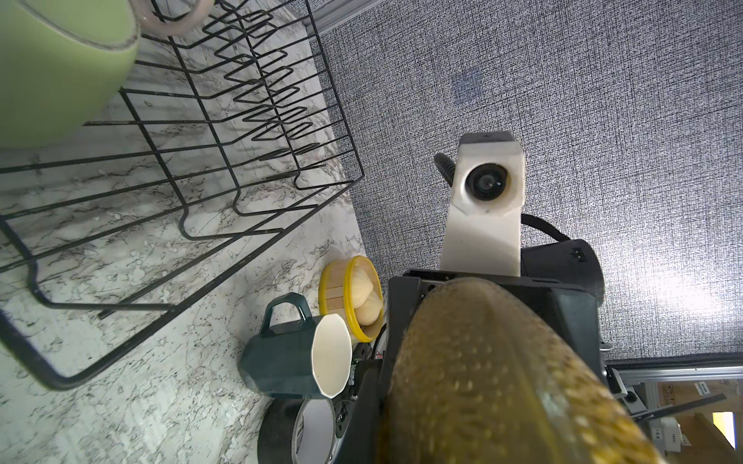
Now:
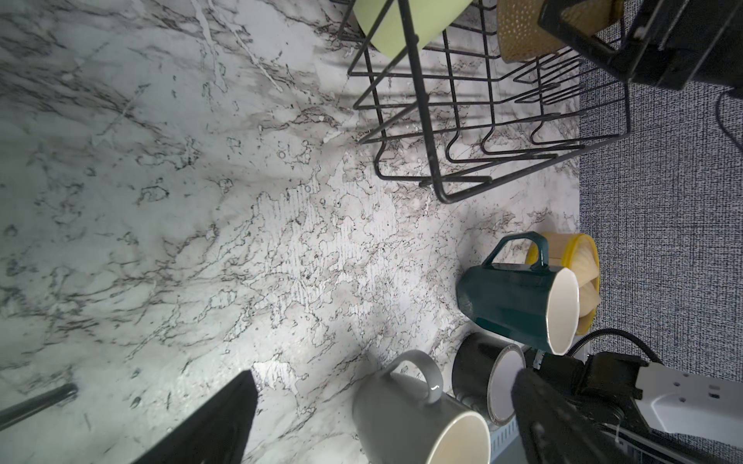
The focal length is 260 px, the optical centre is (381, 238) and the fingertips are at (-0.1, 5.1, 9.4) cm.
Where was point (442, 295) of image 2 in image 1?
[221, 388]
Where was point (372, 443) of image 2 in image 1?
out of view
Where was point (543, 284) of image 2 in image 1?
[306, 341]
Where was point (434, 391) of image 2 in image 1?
out of view
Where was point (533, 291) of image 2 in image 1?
[299, 351]
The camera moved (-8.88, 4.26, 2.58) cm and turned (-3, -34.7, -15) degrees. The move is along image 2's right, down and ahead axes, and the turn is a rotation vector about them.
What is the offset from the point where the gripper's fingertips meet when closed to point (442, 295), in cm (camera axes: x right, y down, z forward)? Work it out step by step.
In image 1: (221, 388)
Lens distortion: small
Without the rotation = (221, 388) rotated by (3, 34.7, 15) degrees = (371, 328)
Parallax in x = 371 - 442 = -71 px
Pixels from centre = 371 - 381 = -10 px
Depth = (focal length * move right - pixels from centre * move ahead) / parallax = (260 * (-8.88) - (-10) * 2.58) / (-71) = (-2308.8 - (-25.8)) / (-71) = -2283 / (-71) = 32.2 cm
Right of the camera ≈ 7.5 cm
Down from the camera ≈ 6.6 cm
From the fingertips = (right, down, depth) - fingertips = (7.5, 6.6, 32.2) - (-0.1, 5.1, 9.4) = (7.6, 1.5, 22.8) cm
Between the fingers? no
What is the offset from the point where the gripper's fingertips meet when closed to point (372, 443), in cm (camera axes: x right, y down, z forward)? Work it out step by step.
In image 1: out of view, so can't triangulate
Depth by eye ≈ 20.8 cm
Right of the camera ≈ -0.8 cm
Down from the camera ≈ 15.4 cm
From the fingertips = (right, down, depth) - fingertips = (-0.8, 15.4, 20.8) - (-0.1, 5.1, 9.4) = (-0.7, 10.3, 11.4) cm
Between the fingers? no
